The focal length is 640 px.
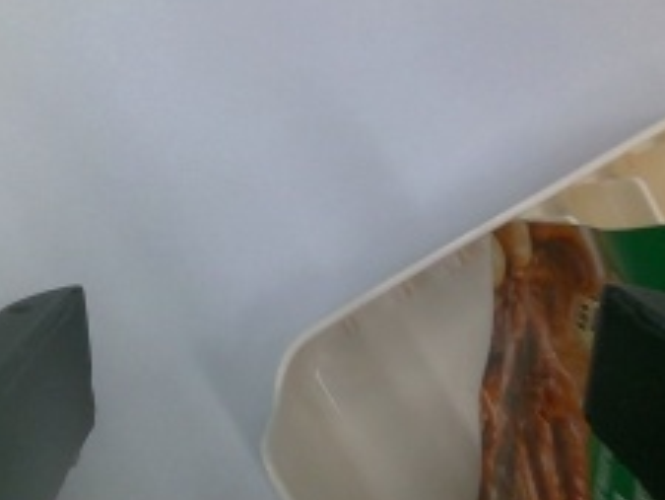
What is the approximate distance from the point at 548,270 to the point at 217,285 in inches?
5.34

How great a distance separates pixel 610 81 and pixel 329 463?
0.652ft

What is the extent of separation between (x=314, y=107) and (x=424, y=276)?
0.085 m

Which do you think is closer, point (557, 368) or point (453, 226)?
point (557, 368)

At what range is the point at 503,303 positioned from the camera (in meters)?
0.265

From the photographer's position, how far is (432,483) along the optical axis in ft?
0.923

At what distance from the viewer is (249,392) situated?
280 mm

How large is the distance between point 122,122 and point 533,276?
0.180m

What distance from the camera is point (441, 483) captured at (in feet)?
0.923

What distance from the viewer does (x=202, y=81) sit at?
27.5 centimetres

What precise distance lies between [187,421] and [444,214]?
0.476 ft

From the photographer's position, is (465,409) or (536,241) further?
(465,409)

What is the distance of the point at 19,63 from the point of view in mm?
275

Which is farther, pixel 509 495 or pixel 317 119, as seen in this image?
pixel 317 119

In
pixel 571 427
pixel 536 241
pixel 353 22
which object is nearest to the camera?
pixel 571 427

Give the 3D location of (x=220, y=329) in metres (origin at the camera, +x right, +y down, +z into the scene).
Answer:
(-0.050, 0.035, 0.279)

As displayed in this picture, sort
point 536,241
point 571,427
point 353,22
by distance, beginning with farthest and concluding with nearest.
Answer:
point 353,22, point 536,241, point 571,427

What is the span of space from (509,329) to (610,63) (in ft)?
0.389

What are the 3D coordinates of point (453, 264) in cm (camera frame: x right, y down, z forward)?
(5.1, 0.7, 27.8)

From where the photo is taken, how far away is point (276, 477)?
192 mm

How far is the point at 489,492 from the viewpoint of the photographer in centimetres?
26.5

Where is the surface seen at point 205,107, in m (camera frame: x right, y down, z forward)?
(-0.055, -0.061, 0.276)

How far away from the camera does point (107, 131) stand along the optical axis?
0.276m
